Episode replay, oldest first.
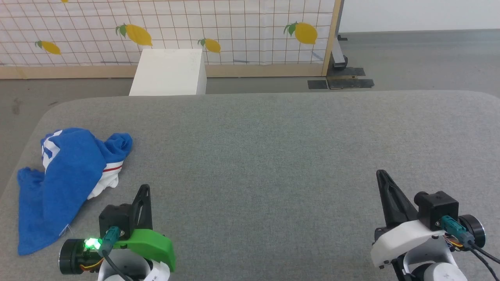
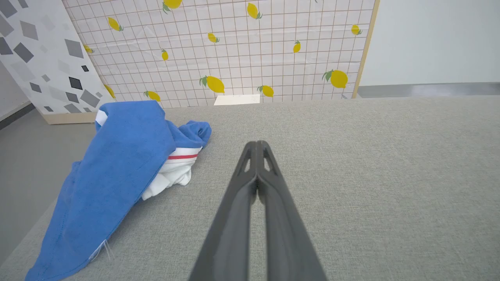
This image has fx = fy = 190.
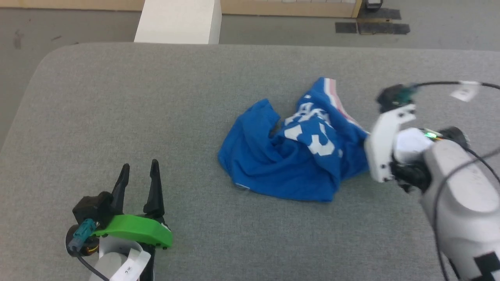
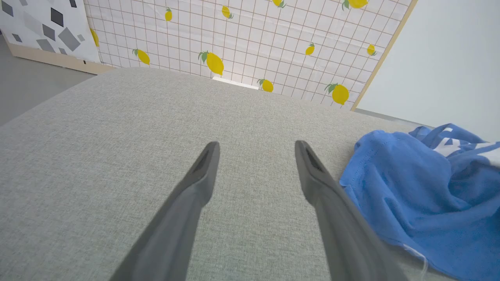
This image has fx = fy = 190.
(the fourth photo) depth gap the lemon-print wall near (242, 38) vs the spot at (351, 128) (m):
0.45
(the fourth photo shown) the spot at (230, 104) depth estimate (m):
0.31
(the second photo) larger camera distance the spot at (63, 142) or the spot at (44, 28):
spot at (63, 142)
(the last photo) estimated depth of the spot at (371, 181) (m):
0.19
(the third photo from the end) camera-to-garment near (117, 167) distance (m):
0.21
